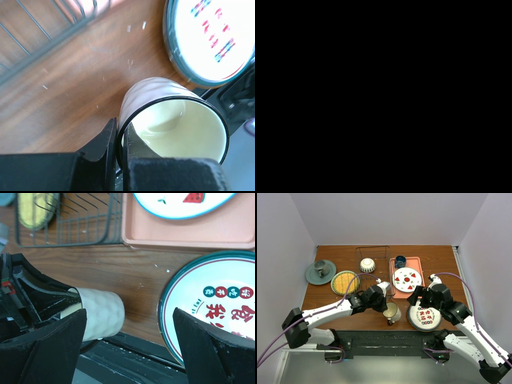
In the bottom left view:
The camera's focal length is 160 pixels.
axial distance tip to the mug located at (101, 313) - 4.9 centimetres
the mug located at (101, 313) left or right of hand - Left
